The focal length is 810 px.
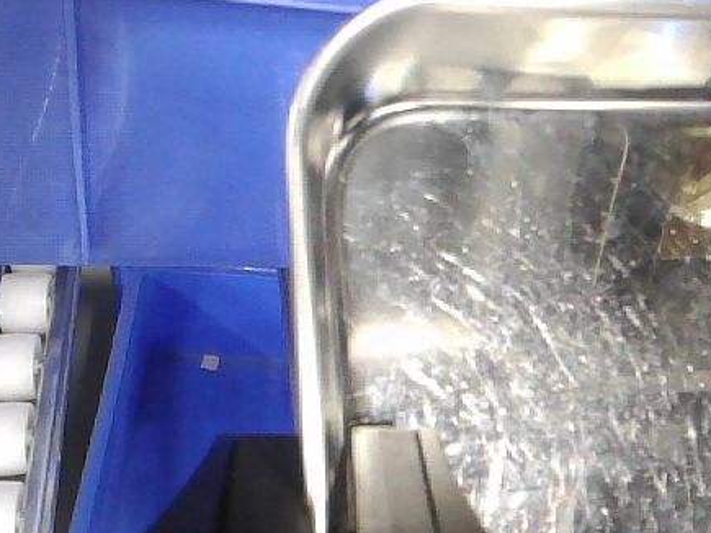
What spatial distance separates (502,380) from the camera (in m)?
0.161

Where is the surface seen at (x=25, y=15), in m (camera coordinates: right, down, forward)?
(-0.106, -0.081, 0.253)

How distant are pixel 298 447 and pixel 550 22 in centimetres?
11.2

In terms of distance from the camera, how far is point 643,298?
0.183 m

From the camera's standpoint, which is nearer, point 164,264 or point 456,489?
point 456,489

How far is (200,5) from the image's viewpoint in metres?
0.260

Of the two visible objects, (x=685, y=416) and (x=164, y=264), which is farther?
(x=164, y=264)

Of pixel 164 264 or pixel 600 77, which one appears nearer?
pixel 600 77

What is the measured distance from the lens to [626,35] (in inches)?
7.14

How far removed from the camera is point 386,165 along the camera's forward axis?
6.96 inches

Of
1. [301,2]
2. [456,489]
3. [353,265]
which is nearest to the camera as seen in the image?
[456,489]

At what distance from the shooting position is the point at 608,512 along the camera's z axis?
0.159 meters

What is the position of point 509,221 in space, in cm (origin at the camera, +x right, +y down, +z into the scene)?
(3.4, -1.0, 18.1)

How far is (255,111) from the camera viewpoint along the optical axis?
0.306 metres

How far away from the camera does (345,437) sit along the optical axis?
109 mm

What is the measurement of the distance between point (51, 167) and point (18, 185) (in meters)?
0.018

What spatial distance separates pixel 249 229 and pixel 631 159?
20.4cm

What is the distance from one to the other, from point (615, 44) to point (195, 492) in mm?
138

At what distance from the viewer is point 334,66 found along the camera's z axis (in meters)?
0.164

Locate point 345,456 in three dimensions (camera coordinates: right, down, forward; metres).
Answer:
(-0.001, 0.025, 0.105)

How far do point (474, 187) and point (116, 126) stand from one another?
0.566ft

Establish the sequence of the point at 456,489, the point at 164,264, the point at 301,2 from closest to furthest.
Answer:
1. the point at 456,489
2. the point at 301,2
3. the point at 164,264

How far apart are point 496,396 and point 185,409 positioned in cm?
68.2
